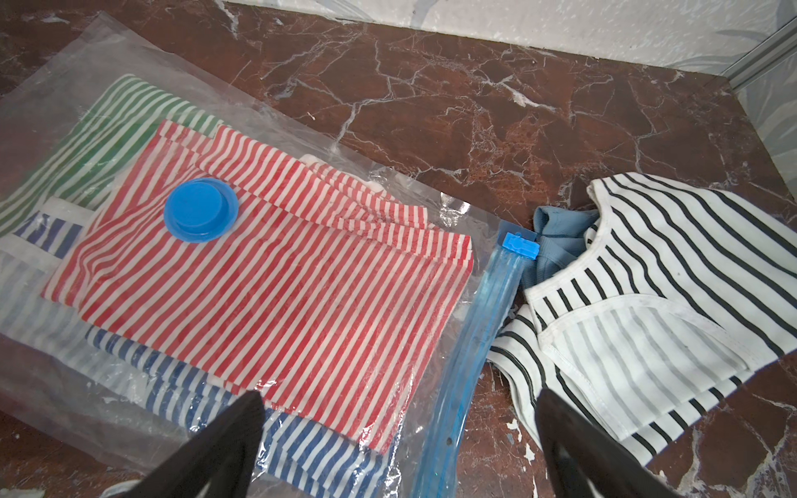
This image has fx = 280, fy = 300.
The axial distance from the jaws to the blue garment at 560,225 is 8in.
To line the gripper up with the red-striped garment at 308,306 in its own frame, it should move 3in to the left and 2in down.
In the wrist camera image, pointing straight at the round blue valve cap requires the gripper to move up.
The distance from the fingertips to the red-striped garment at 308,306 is 6in.
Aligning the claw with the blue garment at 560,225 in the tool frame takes 7in to the right and 1in down.
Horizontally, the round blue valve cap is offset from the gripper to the left.
